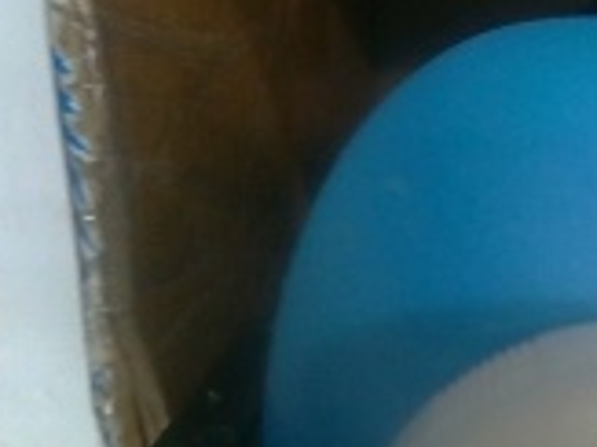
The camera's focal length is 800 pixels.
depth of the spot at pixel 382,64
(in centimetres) 23.6
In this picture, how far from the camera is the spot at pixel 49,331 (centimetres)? 28.6
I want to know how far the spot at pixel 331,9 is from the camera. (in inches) 7.1
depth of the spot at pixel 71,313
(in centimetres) 28.3
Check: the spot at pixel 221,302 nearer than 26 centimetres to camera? yes
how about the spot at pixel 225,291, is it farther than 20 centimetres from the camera no
